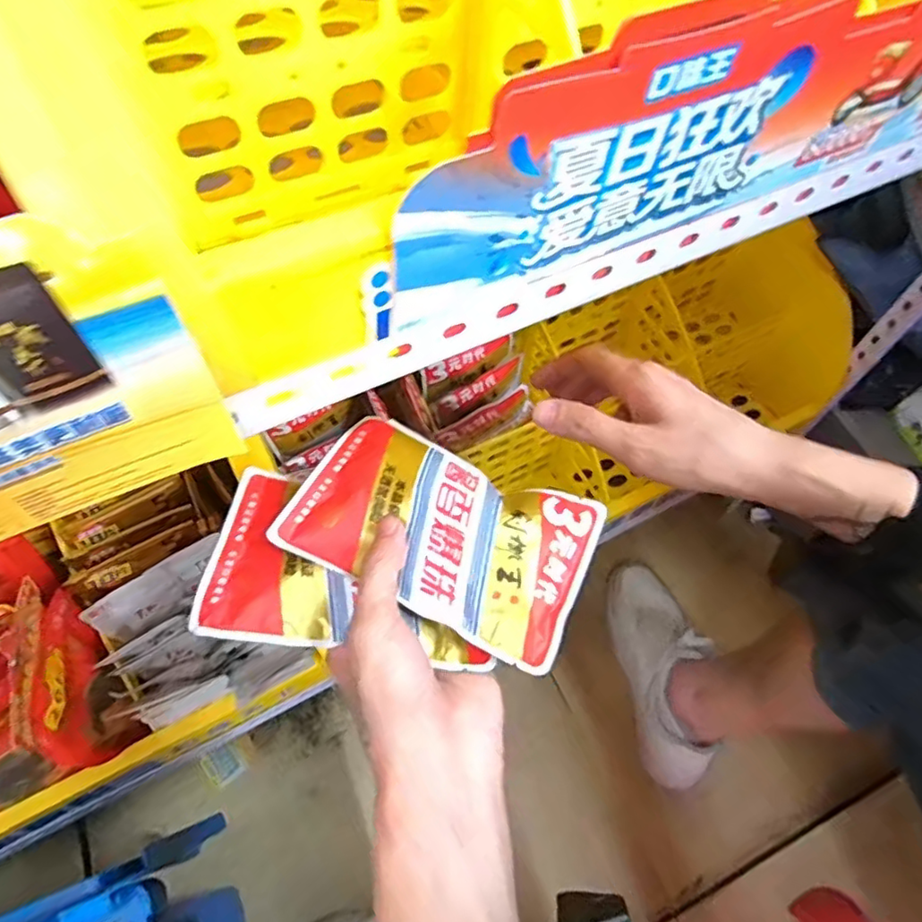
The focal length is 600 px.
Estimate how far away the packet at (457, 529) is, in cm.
31.9
